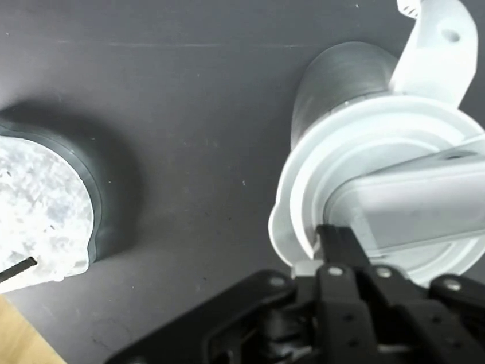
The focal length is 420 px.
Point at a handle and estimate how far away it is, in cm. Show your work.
Position in the image: (438, 57)
Opposite edges: (408, 39), (476, 64)
Apparent span = √((476 − 408)² + (64 − 39)²) = 72 px
True span ≈ 2.8 cm
Distance from the camera = focal length × true span ÷ apparent span = 420 × 2.8 ÷ 72 = 16.3 cm
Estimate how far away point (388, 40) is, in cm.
35.4
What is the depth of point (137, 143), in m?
0.419
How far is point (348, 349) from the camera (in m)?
0.086
